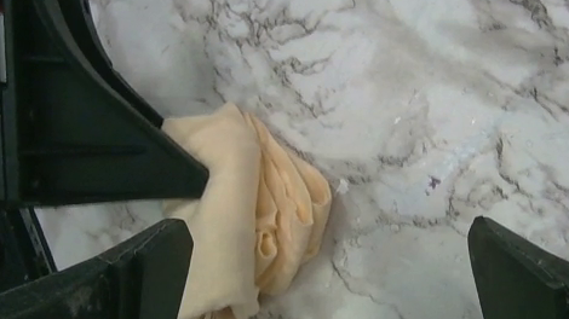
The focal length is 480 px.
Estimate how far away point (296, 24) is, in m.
0.29
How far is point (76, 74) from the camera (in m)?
0.20
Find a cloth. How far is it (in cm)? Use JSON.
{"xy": [256, 222], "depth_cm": 22.5}
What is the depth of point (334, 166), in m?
0.25
